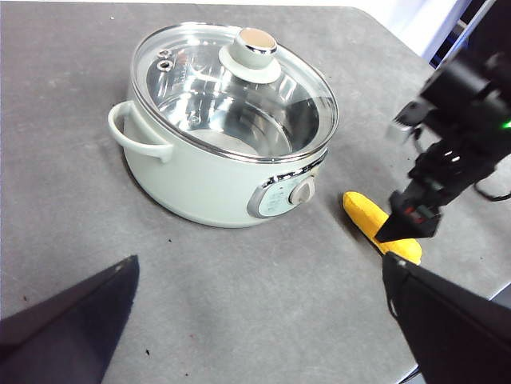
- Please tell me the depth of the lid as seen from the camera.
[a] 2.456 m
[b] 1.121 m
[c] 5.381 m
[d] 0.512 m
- d
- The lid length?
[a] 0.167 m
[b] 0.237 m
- b
